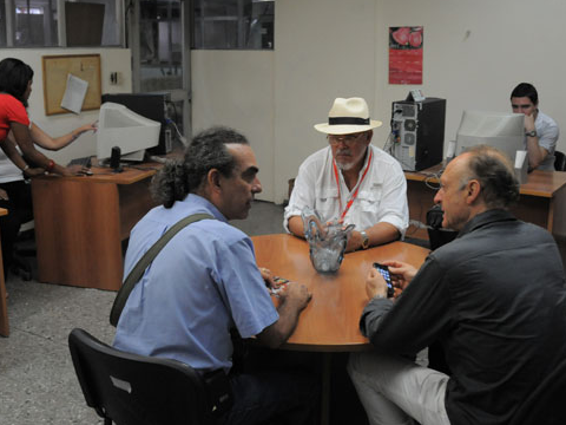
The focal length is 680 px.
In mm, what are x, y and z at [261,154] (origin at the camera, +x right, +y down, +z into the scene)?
(-207, -551, 6367)

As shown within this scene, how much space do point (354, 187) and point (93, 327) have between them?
160 centimetres

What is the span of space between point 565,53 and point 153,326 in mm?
4193

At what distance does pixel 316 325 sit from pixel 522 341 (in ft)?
1.84

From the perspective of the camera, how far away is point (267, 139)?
6331mm

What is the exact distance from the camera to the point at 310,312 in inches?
79.8

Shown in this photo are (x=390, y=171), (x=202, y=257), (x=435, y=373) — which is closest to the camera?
(x=202, y=257)

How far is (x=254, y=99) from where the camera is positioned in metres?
6.32

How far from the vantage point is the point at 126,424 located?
1704 millimetres

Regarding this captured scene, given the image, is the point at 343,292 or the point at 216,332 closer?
the point at 216,332

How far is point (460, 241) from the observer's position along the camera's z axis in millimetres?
1744

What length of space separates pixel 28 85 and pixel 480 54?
3.28 m

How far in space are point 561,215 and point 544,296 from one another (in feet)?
8.72

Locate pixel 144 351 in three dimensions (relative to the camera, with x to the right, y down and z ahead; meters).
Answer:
(-0.35, 0.35, 1.67)

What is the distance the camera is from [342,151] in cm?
295

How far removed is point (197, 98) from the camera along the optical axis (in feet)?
21.6

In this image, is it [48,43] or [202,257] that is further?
[48,43]

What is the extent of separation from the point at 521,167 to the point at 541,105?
1330mm

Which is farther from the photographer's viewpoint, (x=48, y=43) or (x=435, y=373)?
(x=48, y=43)

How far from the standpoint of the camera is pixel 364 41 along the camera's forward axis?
5.64 m

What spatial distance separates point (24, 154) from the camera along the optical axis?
3905mm

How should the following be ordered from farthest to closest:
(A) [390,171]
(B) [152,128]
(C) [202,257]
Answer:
1. (B) [152,128]
2. (A) [390,171]
3. (C) [202,257]

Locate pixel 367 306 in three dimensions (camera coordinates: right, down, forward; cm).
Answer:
(24, 27, 193)
